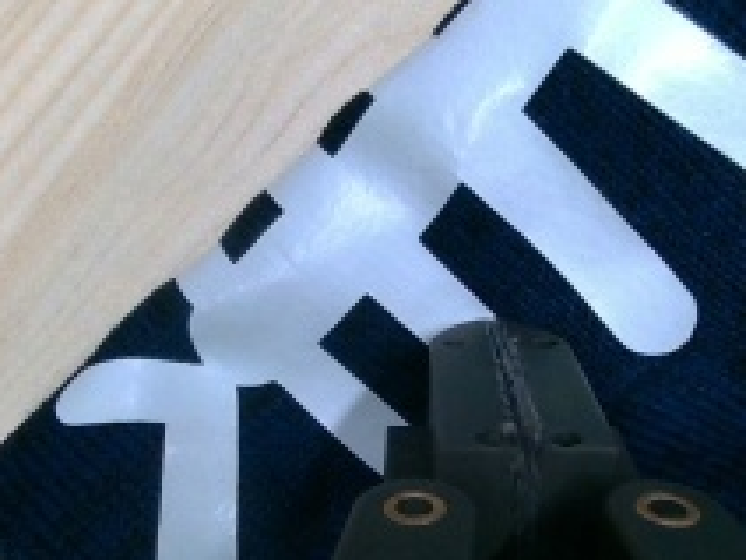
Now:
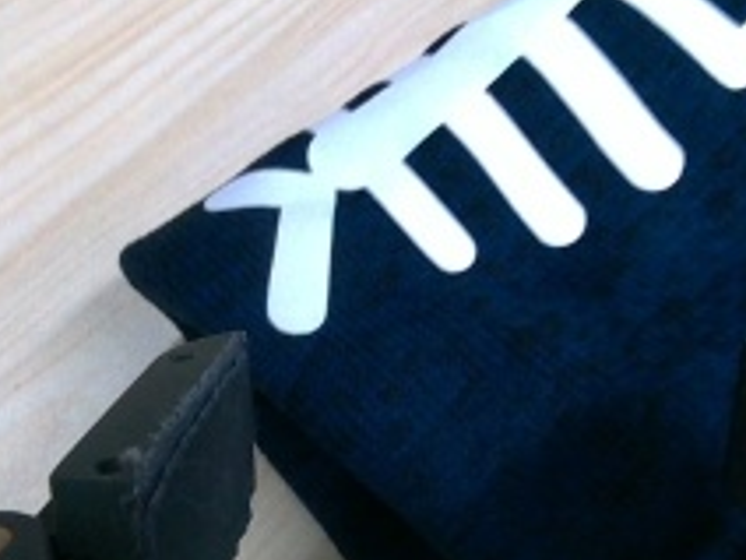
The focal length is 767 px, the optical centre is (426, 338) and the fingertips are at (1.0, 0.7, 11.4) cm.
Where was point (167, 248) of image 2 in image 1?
[9, 496]
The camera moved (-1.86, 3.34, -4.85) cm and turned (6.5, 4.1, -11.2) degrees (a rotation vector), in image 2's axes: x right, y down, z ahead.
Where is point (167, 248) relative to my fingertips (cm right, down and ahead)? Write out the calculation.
Match in image 1: (9, 496)
Lens distortion: small
Corrected for the turn = (9, 496) rotated by (-6.5, -4.1, 11.2) degrees = (-110, 501)
Disparity in x = -110 - 167 = -277 px
Pixels from centre = -110 - 426 = -536 px
Depth = (focal length * move right - pixels from centre * move ahead) / disparity = (767 * (-1.86) - (-536) * (-4.85)) / (-277) = (-1426.62 - 2599.6) / (-277) = -4026.22 / (-277) = 14.5 cm
Right of the camera = (x - centre x) * depth / focal length = (167 - 426) * 14.5 / 767 = -4.9 cm
Down from the camera = (y - centre y) * depth / focal length = (248 - 338) * 14.5 / 767 = -1.7 cm
Offset = (right, down, depth) - fingertips = (-4.9, -1.7, 14.5) - (1.0, 0.7, 11.4) = (-5.9, -2.4, 3.1) cm
If I closed now, would that point be between the fingertips? no
